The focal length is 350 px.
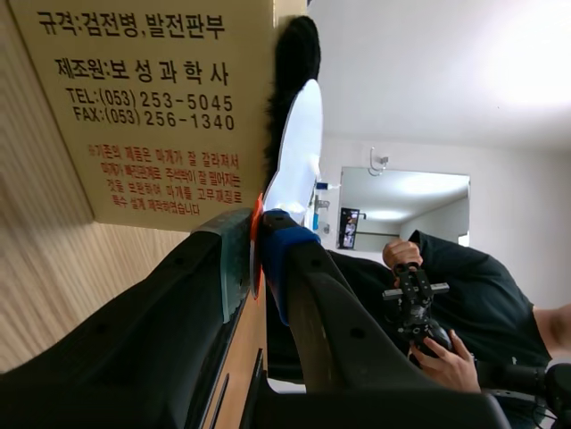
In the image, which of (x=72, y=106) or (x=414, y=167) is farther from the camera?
(x=414, y=167)

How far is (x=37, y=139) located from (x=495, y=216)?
2.684 m

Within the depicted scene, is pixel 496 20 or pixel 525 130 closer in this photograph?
pixel 496 20

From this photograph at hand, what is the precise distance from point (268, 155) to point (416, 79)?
1.822 meters

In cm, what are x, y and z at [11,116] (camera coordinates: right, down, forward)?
(-10.9, -3.7, 13.5)

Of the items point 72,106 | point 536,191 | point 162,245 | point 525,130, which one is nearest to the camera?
point 72,106

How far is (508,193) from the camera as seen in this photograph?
2.363 metres

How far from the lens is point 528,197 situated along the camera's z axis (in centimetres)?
233.2

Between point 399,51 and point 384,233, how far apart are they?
1.551m

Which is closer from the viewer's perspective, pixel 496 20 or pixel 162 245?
pixel 162 245

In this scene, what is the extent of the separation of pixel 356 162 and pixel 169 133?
2524mm

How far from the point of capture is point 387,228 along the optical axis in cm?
278.6

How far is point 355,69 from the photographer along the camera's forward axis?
1.714m

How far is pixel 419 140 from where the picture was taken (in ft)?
8.068

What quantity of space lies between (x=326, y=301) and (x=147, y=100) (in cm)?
11.4

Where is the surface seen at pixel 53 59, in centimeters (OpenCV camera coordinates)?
(-9.5, -6.1, 13.7)

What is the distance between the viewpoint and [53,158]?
6.16 inches

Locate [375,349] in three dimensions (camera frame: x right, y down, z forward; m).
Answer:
(0.015, 0.024, 0.061)

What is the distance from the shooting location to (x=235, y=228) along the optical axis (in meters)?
0.099

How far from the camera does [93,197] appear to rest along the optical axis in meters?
0.177

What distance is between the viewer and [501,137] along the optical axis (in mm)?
2203

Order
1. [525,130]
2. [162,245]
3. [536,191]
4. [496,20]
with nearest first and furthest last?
[162,245]
[496,20]
[525,130]
[536,191]

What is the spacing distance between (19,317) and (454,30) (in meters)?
1.607
